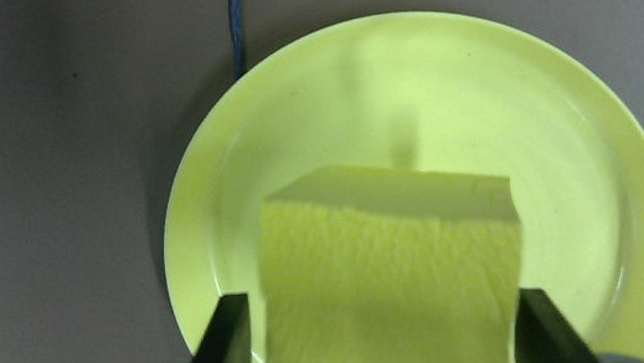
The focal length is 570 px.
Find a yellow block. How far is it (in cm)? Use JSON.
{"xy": [391, 294], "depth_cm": 14.7}
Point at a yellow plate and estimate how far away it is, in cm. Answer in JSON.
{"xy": [583, 132], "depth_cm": 21.0}
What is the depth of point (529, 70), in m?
0.20
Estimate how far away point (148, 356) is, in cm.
25.1
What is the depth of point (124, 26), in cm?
22.4
